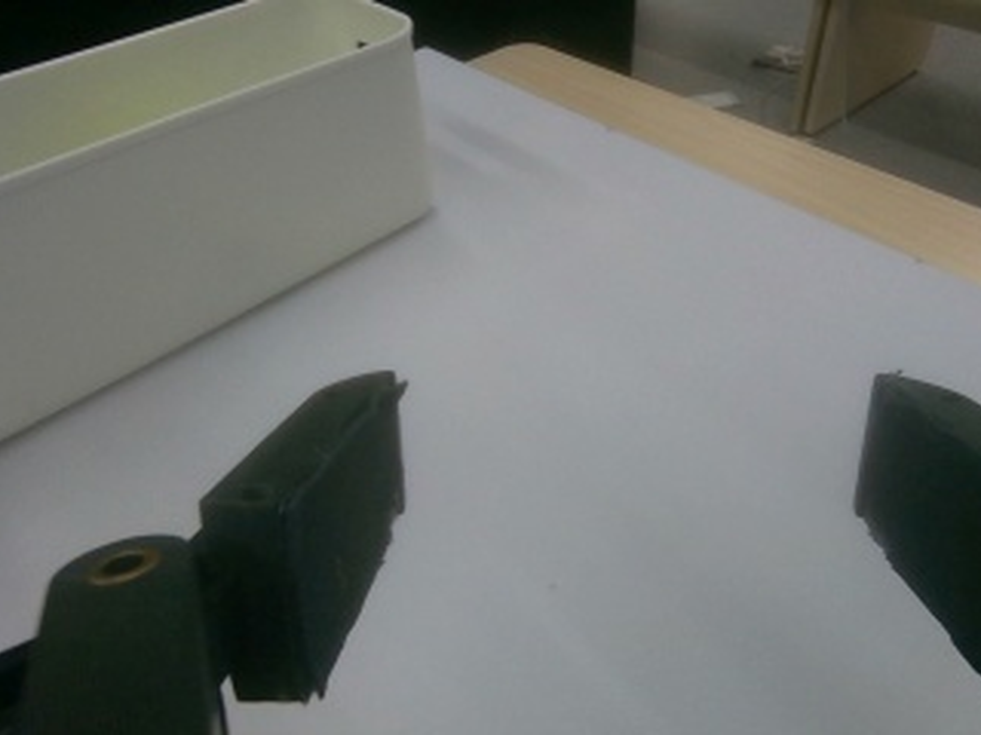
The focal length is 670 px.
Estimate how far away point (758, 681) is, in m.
0.190
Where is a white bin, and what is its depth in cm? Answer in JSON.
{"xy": [170, 169], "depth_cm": 24.9}
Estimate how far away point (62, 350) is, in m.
0.254
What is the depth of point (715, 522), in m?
0.225
